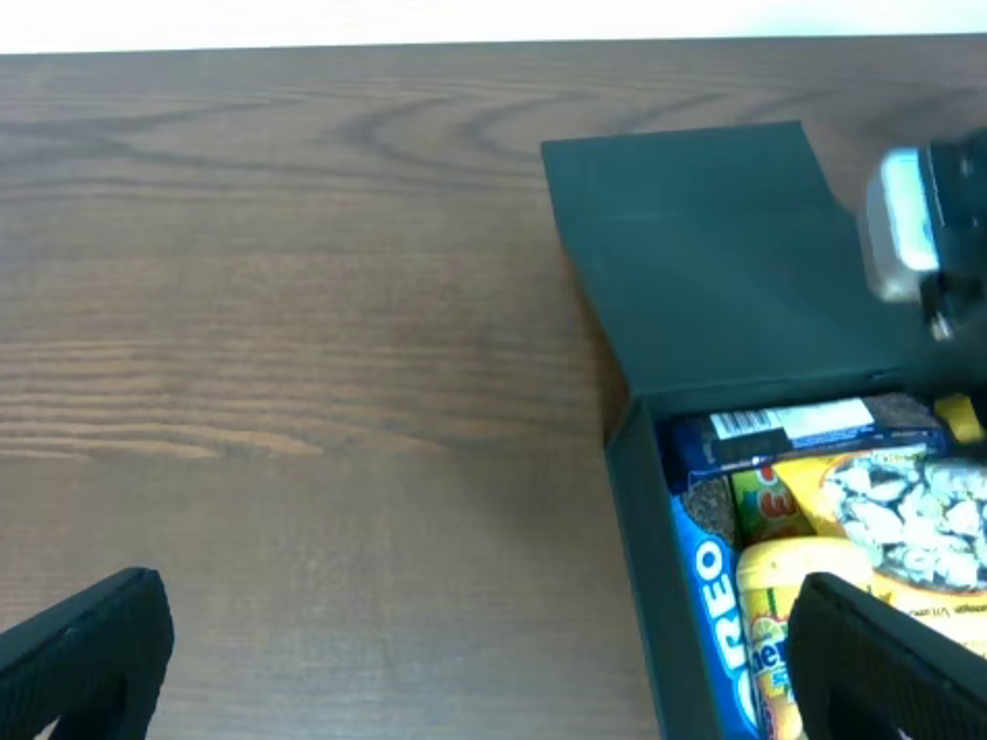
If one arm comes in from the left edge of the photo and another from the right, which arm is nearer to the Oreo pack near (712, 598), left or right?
Right
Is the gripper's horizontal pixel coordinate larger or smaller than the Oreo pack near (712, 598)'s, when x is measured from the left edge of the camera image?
Smaller
